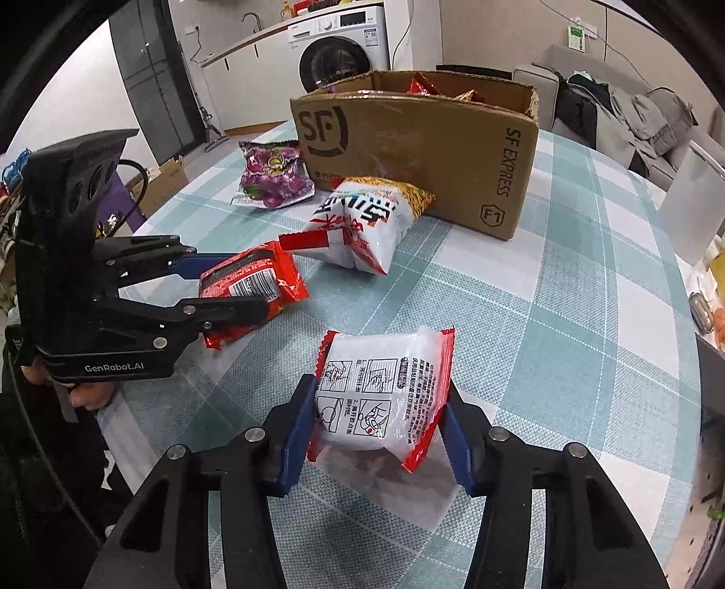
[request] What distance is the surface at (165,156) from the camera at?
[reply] 168.6 centimeters
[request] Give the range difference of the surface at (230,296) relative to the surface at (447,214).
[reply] -6.5 centimeters
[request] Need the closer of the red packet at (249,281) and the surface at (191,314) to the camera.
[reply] the surface at (191,314)
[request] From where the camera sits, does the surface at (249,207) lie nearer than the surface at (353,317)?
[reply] no
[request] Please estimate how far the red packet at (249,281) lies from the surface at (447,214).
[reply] 15.4 centimeters
